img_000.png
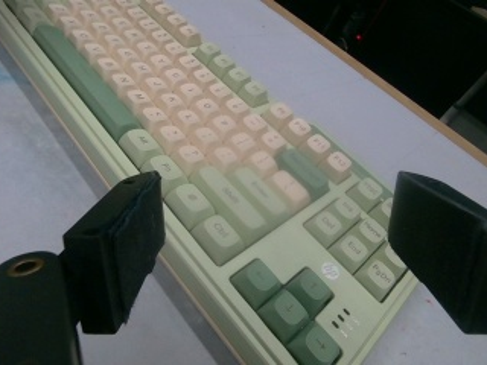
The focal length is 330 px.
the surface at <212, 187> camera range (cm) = 18
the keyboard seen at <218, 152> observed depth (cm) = 20
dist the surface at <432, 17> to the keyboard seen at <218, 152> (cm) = 178
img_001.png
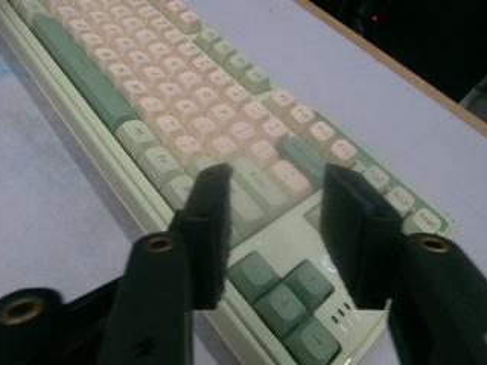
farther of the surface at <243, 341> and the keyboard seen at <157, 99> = keyboard seen at <157, 99>
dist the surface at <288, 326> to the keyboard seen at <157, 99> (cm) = 15
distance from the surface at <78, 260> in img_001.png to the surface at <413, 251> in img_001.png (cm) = 15
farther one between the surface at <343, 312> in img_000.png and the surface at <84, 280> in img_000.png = surface at <343, 312> in img_000.png
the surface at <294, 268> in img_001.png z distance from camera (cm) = 16
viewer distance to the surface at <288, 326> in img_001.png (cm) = 14
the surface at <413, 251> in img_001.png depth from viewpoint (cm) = 7
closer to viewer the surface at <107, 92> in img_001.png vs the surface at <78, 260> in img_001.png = surface at <78, 260> in img_001.png
